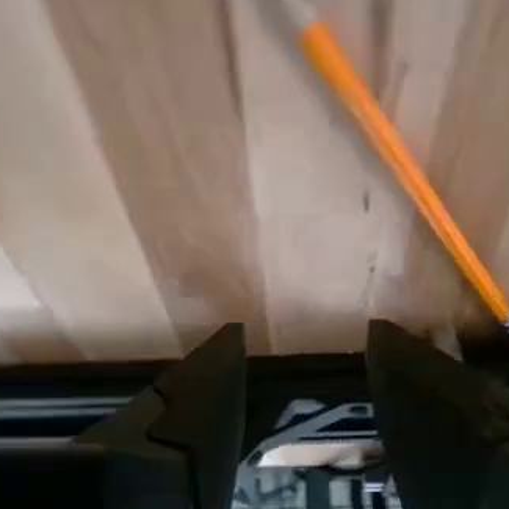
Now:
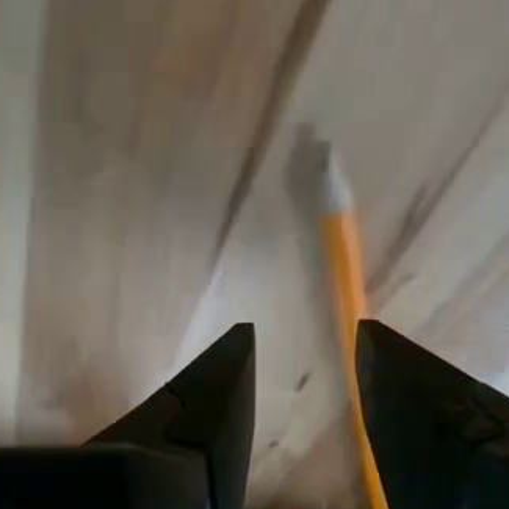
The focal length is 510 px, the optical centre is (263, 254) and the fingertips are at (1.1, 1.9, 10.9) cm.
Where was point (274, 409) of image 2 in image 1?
[356, 237]
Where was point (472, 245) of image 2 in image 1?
[445, 10]
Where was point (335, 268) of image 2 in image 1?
[338, 85]
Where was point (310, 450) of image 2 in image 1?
[406, 265]
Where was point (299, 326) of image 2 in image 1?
[337, 151]
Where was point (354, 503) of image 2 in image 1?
[473, 305]
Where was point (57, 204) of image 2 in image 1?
[114, 129]
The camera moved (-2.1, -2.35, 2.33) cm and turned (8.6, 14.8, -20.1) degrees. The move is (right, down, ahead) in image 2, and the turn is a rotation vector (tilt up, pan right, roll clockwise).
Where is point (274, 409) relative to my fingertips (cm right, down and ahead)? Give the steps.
Match in image 1: (356, 237)
Lens distortion: small
Without the rotation = (356, 237) rotated by (-8.6, -14.8, 20.1) degrees = (213, 322)
Disparity in y = 322 − 409 = -87 px
Pixels from centre = 322 − 254 = 68 px
Depth = (focal length × move down − pixels from centre × move ahead) / disparity = (510 × (-2.35) − 68 × 2.33) / (-87) = (-1198.5 − 158.44) / (-87) = -1356.94 / (-87) = 15.6 cm
Right of the camera = (x − centre x) × depth / focal length = (274 − 263) × 15.6 / 510 = 0.3 cm
Down from the camera = (y − centre y) × depth / focal length = (409 − 254) × 15.6 / 510 = 4.7 cm
From the fingertips = (right, down, depth) − fingertips = (0.3, 4.7, 15.6) − (1.1, 1.9, 10.9) = (-0.8, 2.8, 4.7) cm
Between the fingers? no
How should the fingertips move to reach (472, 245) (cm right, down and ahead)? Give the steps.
Match in image 1: (445, 10)
Lens distortion: small
Without the rotation = (445, 10) rotated by (-8.6, -14.8, 20.1) degrees = (354, 156)
Disparity in x = 354 − 472 = -118 px
Pixels from centre = 354 − 263 = 91 px
Depth = (focal length × move right − pixels from centre × move ahead) / disparity = (510 × (-2.1) − 91 × 2.33) / (-118) = (-1071 − 212.03) / (-118) = -1283.03 / (-118) = 10.9 cm
Right of the camera = (x − centre x) × depth / focal length = (472 − 263) × 10.9 / 510 = 4.5 cm
Down from the camera = (y − centre y) × depth / focal length = (245 − 254) × 10.9 / 510 = -0.2 cm
From the fingertips = (right, down, depth) − fingertips = (4.5, -0.2, 10.9) − (1.1, 1.9, 10.9) = (3.4, -2.1, 0.0) cm
Between the fingers? no
